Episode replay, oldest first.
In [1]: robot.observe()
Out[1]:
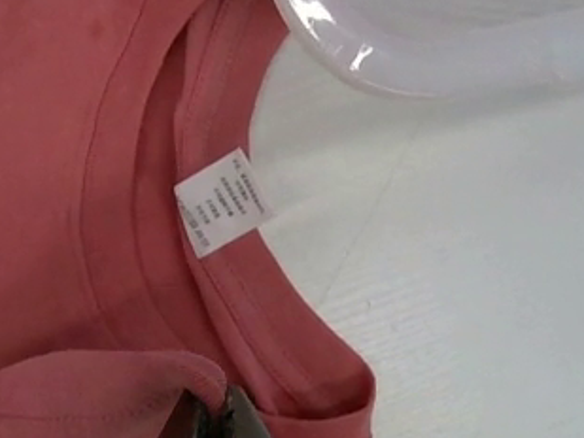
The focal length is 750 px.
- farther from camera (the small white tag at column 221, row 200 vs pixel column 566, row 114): Pixel column 566, row 114
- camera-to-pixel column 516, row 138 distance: 11.8 in
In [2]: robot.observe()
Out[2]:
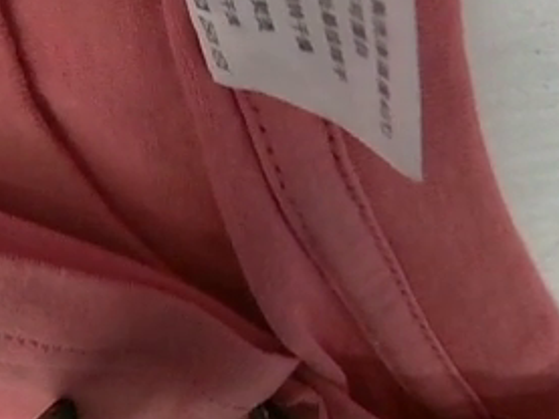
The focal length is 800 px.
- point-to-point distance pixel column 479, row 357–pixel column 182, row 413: 2.0 in
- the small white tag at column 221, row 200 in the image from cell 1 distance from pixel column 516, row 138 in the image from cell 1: 4.8 in
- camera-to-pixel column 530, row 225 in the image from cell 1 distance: 11.9 in
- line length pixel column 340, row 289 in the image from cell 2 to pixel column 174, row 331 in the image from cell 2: 1.1 in
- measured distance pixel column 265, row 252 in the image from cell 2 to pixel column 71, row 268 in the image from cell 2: 1.2 in
